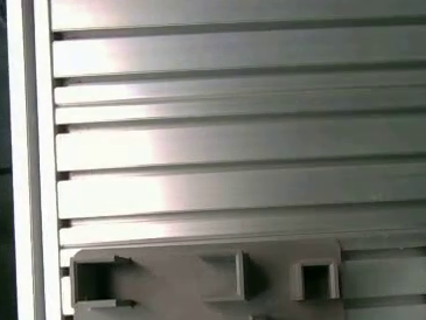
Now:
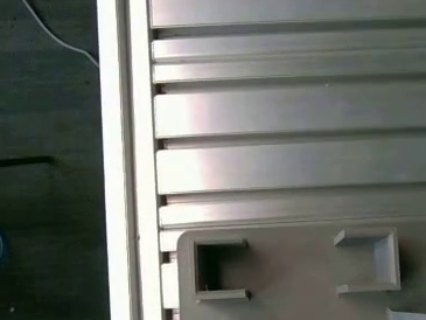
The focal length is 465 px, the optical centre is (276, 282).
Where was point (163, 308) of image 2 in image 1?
[63, 315]
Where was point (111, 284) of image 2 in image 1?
[18, 294]
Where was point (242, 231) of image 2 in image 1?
[124, 250]
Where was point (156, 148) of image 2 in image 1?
[58, 180]
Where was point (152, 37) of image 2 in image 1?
[55, 85]
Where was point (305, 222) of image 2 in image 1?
[182, 242]
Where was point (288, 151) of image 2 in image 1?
[168, 181]
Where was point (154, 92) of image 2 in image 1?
[57, 132]
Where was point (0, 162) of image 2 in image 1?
out of view
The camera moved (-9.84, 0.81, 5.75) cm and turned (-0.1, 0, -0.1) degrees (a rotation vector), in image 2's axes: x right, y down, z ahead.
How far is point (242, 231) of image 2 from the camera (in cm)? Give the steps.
Same point in image 1: (124, 250)
Lens distortion: small
Without the rotation = (124, 250) rotated by (0.1, 0, 0.1) degrees = (124, 249)
Parallax in x = 124 - 242 = -118 px
Pixels from centre = 124 - 276 = -152 px
Depth = (focal length · move right - pixels from centre · move ahead) / parallax = (465 · (-9.84) - (-152) · 5.75) / (-118) = (-4575.6 - (-874)) / (-118) = -3701.6 / (-118) = 31.4 cm
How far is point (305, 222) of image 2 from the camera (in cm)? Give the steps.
Same point in image 1: (182, 242)
Lens distortion: small
Without the rotation = (182, 242) rotated by (0.1, 0, 0.1) degrees = (182, 241)
Parallax in x = 182 - 305 = -123 px
Pixels from centre = 182 - 276 = -94 px
Depth = (focal length · move right - pixels from centre · move ahead) / parallax = (465 · (-9.84) - (-94) · 5.75) / (-123) = (-4575.6 - (-540.5)) / (-123) = -4035.1 / (-123) = 32.8 cm
